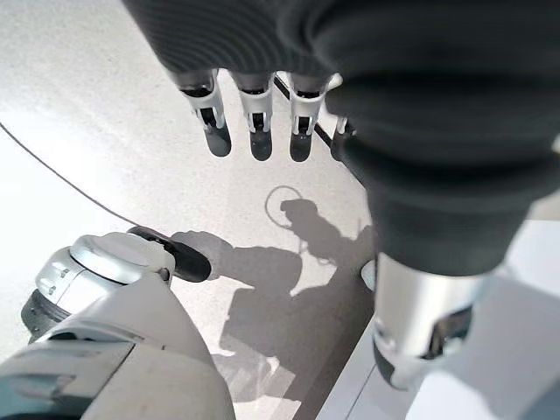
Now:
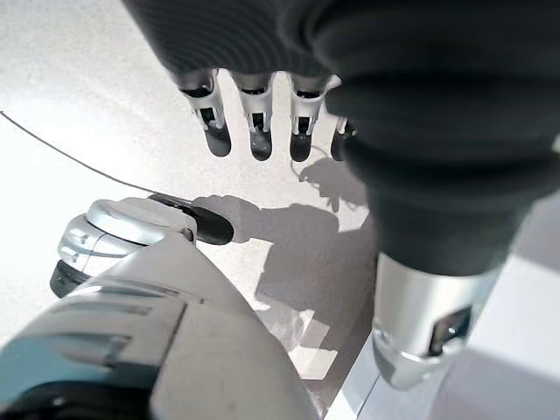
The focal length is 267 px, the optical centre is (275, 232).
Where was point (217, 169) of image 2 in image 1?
[204, 208]
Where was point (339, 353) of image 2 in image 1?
[303, 404]
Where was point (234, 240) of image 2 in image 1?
[210, 278]
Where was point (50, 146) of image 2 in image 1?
[42, 169]
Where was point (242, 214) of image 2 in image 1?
[221, 253]
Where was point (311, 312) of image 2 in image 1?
[278, 359]
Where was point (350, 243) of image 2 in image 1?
[322, 291]
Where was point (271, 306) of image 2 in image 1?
[238, 350]
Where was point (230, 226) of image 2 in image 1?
[208, 263]
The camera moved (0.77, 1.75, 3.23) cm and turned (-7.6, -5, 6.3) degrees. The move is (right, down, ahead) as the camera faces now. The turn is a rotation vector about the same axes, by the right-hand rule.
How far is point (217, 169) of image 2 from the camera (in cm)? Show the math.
Match in image 1: (204, 208)
Lens distortion: small
Corrected for the turn = (204, 208) rotated by (7.6, 5, -6.3) degrees = (223, 179)
Shift in y = 179 - 169 = 10 px
Pixels from centre = 179 - 232 = -53 px
Depth = (focal length * move down - pixels from centre * move ahead) / shift = (267 * 1.75 - (-53) * 3.23) / 10 = (467.25 - (-171.19)) / 10 = 638.44 / 10 = 63.8 cm
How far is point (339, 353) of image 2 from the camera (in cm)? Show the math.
Match in image 1: (303, 404)
Lens distortion: small
Corrected for the turn = (303, 404) rotated by (7.6, 5, -6.3) degrees = (340, 355)
Shift in y = 355 - 353 = 2 px, too small to triangulate
Depth by eye: about 82.3 cm
